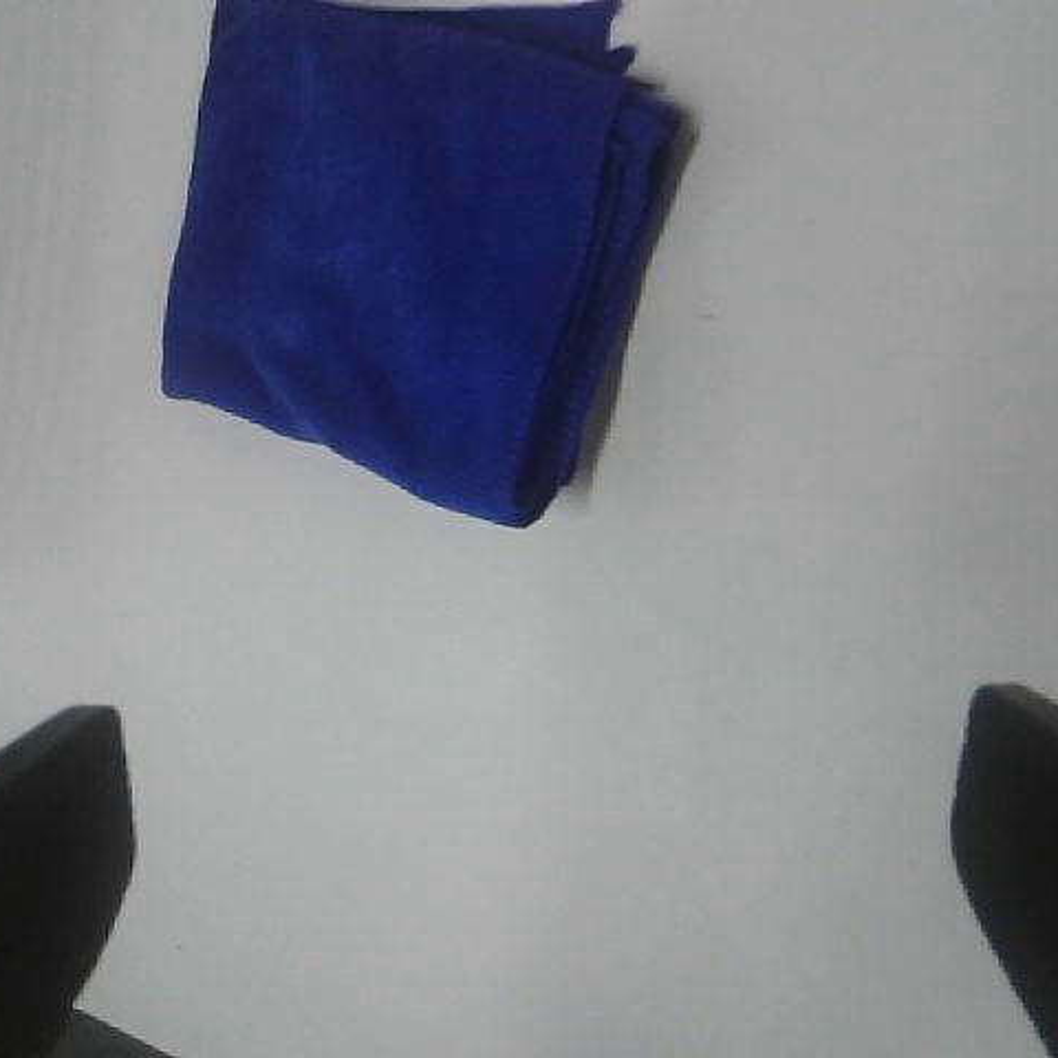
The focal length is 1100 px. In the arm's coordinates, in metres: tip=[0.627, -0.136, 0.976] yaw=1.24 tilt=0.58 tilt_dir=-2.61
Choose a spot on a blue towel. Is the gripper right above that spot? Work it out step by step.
Blue towel: pixel (428, 188)
Where the gripper would land: (866, 598)
Gap right in the picture ~ -0.138 m
Gap up in the picture ~ 0.132 m
Picture right, in the arm's axes = (cos(yaw), sin(yaw)) = (cos(1.24), sin(1.24)) = (0.325, 0.946)
Picture up, in the arm's axes = (-sin(yaw), cos(yaw)) = (-0.946, 0.325)
Move = gap right * picture right + gap up * picture up = -0.138 * (0.325, 0.946) + 0.132 * (-0.946, 0.325) = (-0.170, -0.088) m
New position = tip + move = (0.627, -0.136) + (-0.170, -0.088) = (0.457, -0.224) m
Length of the move = sqrt((-0.170)**2 + (-0.088)**2) = 0.191 m
Lined up (within 0.02 m)? 0.191 >= 0.02, so no
